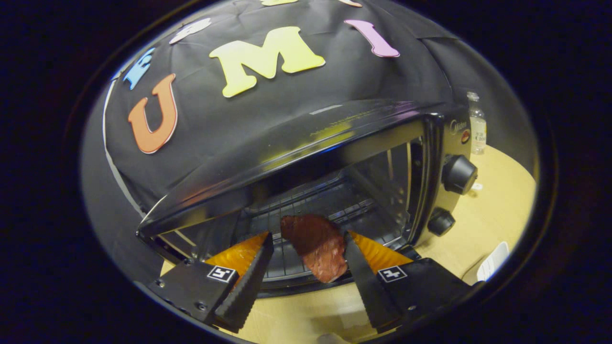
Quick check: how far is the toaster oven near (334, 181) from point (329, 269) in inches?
7.7

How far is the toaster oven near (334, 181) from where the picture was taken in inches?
11.4

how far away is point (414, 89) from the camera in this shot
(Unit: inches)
17.4

